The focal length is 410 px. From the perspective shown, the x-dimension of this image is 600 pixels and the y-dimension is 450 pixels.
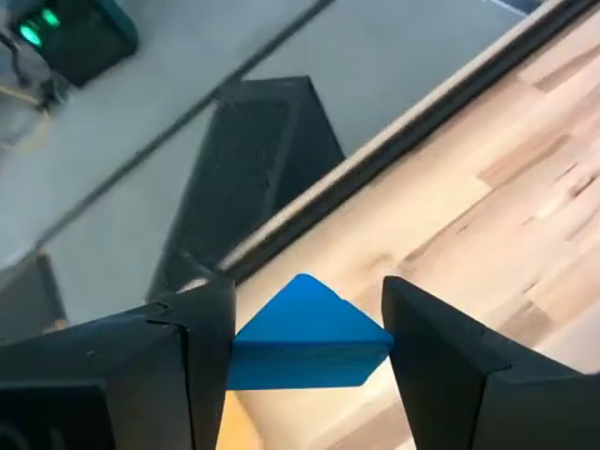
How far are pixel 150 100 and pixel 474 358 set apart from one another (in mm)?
2322

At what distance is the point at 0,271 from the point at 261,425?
7.170 ft

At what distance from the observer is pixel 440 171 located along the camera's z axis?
1.498ft

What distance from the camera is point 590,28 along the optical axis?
1.534 feet

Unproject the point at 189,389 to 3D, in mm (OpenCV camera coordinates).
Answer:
(-18, 27, 65)

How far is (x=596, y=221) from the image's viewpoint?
386mm

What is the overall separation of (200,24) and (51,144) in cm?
111.7

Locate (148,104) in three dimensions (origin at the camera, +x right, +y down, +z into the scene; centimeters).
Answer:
(-81.9, -64.8, 211.9)

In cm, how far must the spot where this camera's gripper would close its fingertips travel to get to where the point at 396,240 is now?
34.6

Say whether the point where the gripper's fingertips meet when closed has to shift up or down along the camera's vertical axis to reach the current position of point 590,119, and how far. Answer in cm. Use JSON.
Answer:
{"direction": "up", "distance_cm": 12.6}

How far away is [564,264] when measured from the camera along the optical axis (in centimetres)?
38.0

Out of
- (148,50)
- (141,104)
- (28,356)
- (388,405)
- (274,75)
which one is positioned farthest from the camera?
(148,50)

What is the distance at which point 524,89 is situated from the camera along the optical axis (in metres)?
0.46

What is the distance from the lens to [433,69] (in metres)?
1.60

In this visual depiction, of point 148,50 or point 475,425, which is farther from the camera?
point 148,50

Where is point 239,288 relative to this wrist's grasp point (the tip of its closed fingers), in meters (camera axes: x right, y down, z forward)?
(-0.075, 0.055, 0.371)

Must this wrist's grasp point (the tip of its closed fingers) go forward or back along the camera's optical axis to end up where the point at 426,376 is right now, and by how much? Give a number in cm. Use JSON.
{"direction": "back", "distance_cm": 3.0}

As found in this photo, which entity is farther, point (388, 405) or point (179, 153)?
point (179, 153)

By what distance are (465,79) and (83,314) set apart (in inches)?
67.66

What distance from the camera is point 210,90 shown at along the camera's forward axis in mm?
1992

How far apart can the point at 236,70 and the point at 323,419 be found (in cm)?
189.3

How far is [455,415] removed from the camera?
7.0 cm

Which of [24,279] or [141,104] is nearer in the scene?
[24,279]

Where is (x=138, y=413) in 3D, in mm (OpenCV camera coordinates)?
(-19, 22, 46)

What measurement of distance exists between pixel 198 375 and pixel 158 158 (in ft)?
6.54

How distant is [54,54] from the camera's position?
2.21 metres

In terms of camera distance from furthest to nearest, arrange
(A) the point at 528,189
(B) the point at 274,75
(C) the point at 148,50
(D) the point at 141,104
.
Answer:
(C) the point at 148,50
(D) the point at 141,104
(B) the point at 274,75
(A) the point at 528,189
